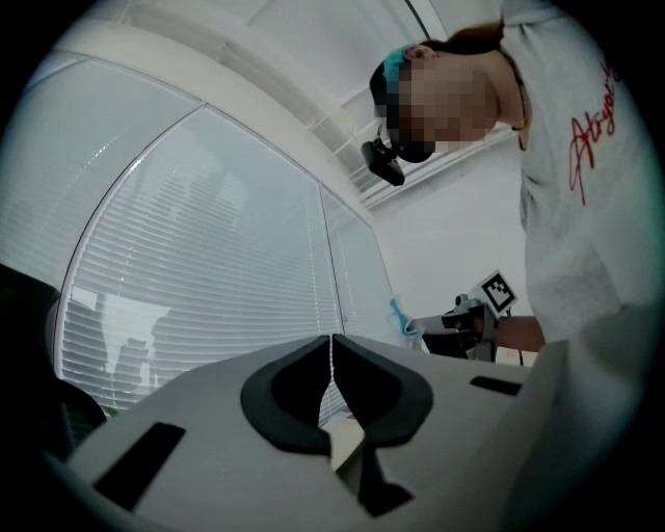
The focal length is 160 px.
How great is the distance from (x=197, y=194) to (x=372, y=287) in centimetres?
134.8

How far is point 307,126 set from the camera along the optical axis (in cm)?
169.0

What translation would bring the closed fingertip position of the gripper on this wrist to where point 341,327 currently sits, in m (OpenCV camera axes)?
(0.042, 0.306, 0.729)

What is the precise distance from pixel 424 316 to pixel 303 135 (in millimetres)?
2511

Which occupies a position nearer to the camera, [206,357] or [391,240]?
[206,357]

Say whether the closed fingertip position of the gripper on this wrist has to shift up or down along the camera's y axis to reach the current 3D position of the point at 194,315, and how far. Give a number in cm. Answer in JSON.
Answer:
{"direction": "down", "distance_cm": 9.7}

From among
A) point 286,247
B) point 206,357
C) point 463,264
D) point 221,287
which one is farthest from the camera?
point 463,264

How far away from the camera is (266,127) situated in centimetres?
97.5

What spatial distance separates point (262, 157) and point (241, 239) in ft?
2.133

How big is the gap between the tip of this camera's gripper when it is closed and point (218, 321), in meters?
0.485

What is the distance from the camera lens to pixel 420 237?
1.893 meters

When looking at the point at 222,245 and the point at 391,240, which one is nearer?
the point at 222,245

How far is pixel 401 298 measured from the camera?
69.98 inches

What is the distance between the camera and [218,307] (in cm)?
42.5

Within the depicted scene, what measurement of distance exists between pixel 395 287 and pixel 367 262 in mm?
656

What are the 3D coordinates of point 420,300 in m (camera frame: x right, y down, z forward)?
(1.018, 0.429, 1.653)

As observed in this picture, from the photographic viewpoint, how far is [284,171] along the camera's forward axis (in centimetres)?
97.4

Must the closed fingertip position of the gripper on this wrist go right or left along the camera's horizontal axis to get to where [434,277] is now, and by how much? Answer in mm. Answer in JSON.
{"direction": "right", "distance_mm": 1188}

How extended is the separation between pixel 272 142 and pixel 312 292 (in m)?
1.129

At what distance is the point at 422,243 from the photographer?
1.850 metres

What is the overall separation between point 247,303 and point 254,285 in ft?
0.255

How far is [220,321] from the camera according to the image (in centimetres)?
41.3

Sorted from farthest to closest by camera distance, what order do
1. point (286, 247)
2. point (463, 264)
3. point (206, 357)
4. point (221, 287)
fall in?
point (463, 264) > point (286, 247) > point (221, 287) > point (206, 357)

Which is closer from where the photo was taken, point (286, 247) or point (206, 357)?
point (206, 357)

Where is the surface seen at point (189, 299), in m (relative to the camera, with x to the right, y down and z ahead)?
(-0.420, 0.106, 0.360)

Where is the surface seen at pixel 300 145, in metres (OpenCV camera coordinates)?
(-0.317, -1.183, 1.333)

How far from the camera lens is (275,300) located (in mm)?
604
